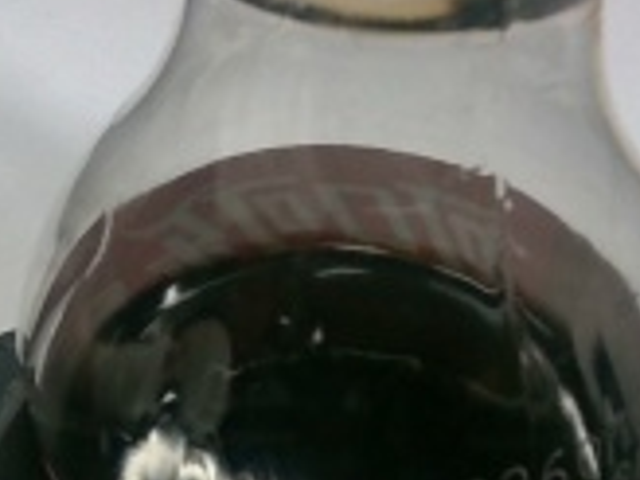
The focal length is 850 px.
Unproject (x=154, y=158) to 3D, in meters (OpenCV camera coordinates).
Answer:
(-0.012, -0.006, 0.063)

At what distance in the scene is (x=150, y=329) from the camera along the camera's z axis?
0.062 metres

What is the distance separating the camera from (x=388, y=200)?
5.9cm

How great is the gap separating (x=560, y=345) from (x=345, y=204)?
19mm

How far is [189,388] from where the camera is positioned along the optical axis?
0.061m

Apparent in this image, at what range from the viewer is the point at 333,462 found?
60mm

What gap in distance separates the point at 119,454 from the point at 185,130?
0.025 meters

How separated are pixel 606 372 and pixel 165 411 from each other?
0.110ft

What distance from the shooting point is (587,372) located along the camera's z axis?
6.4 cm

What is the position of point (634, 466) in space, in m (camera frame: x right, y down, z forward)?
(0.025, 0.018, 0.069)

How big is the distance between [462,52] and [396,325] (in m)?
0.018

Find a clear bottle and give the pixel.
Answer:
[357, 345]

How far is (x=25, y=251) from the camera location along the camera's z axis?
0.283 m

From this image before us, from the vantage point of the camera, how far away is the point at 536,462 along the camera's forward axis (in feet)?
0.204

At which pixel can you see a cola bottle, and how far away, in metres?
(360, 427), 0.059 metres

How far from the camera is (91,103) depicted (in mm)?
350
